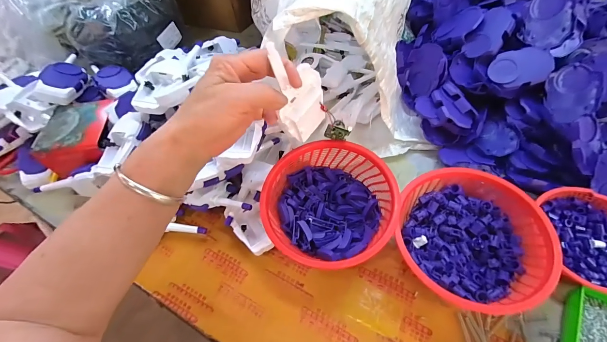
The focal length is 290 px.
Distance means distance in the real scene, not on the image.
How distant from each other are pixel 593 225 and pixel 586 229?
1.1cm

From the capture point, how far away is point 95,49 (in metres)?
0.61

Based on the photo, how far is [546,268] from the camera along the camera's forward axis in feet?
1.09

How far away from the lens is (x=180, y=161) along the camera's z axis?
0.864 feet

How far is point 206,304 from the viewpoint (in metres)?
0.41

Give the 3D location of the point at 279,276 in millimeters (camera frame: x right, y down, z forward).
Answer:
(-35, 153, 420)

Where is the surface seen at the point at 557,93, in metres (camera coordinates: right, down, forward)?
(0.400, -0.122, 0.459)

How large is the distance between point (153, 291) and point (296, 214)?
235mm

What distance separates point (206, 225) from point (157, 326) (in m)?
0.79

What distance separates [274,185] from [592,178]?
0.45m

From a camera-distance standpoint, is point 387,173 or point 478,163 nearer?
point 387,173

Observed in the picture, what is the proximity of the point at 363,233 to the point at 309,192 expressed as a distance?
10.1 cm

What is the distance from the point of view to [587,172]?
1.350ft

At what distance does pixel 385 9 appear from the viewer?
381 millimetres

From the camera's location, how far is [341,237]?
412 millimetres

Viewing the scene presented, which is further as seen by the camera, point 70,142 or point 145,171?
point 70,142

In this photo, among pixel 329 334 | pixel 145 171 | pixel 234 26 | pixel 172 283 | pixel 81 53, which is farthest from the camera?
pixel 234 26

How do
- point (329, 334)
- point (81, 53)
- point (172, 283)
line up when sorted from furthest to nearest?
point (81, 53) > point (172, 283) > point (329, 334)

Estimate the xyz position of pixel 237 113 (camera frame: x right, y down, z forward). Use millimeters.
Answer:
(-57, -50, 251)

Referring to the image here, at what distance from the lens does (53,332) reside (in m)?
0.24

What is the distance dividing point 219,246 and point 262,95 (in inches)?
11.35

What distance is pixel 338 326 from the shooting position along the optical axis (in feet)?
1.24

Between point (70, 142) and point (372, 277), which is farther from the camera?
point (70, 142)
